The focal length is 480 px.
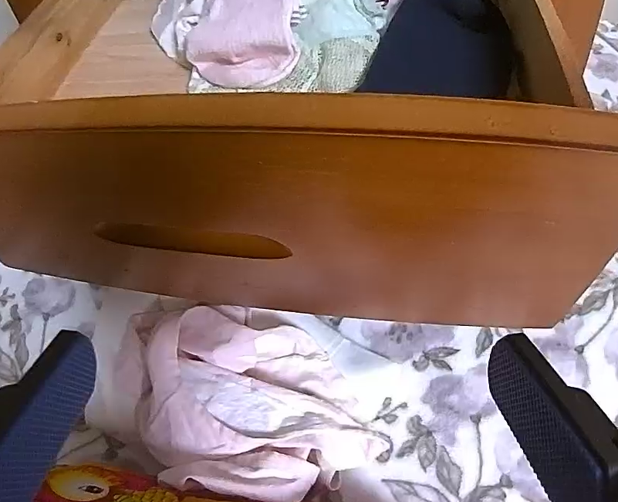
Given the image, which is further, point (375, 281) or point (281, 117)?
point (375, 281)

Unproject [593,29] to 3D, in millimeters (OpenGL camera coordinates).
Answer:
(206, 149, -265)

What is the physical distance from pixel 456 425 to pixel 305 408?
126mm

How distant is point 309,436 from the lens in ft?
0.928

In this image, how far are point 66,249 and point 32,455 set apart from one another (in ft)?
0.658

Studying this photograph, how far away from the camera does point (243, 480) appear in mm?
255

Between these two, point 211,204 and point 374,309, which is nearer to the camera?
point 211,204

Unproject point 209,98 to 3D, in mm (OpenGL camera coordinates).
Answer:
(-34, 51, -151)

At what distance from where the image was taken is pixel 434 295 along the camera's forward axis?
0.226 metres

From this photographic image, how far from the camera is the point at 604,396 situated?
1.070ft

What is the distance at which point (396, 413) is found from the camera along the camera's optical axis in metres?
0.350

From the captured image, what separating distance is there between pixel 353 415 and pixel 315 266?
0.148m

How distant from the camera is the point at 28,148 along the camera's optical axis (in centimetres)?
17.2

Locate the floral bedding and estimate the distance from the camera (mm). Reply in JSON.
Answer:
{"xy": [473, 392], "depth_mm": 349}

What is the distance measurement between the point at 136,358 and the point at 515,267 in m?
0.266

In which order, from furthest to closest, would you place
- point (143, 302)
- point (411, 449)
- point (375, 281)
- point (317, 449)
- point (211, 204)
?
point (143, 302), point (411, 449), point (317, 449), point (375, 281), point (211, 204)

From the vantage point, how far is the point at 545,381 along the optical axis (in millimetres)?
91

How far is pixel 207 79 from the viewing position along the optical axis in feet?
0.969
